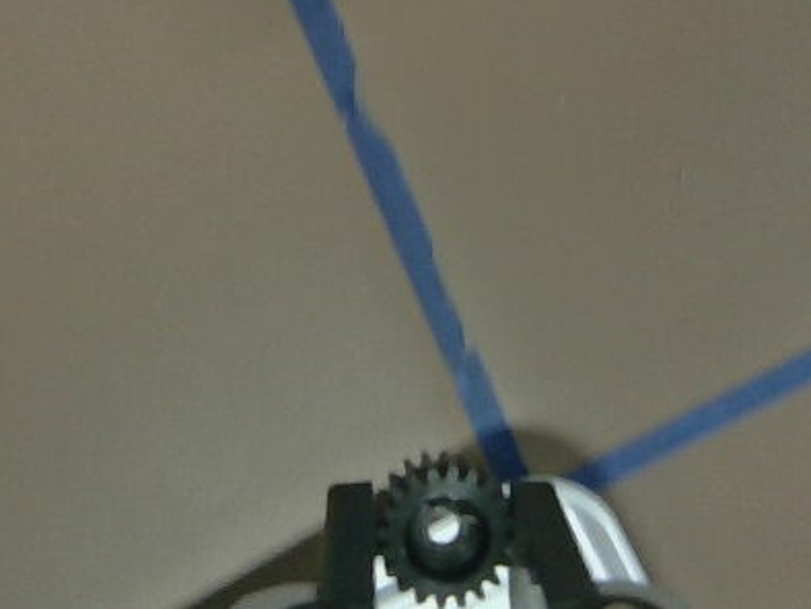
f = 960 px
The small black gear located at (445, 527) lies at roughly 14.3 cm from the camera.
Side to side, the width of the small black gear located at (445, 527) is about 1.9 cm.
